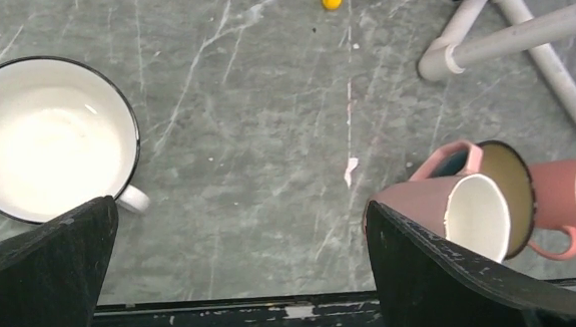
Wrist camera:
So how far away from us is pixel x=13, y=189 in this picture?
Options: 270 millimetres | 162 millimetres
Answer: 270 millimetres
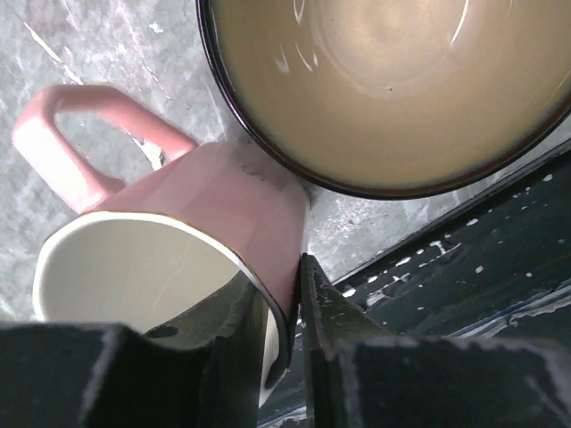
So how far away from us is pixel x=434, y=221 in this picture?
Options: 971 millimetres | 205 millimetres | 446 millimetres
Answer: 205 millimetres
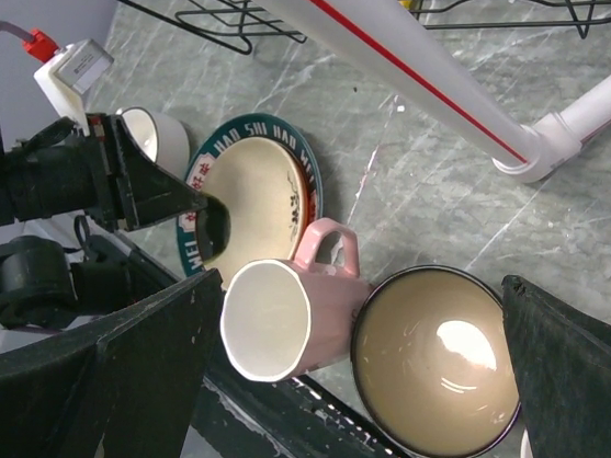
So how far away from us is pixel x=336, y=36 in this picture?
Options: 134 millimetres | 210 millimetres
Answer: 134 millimetres
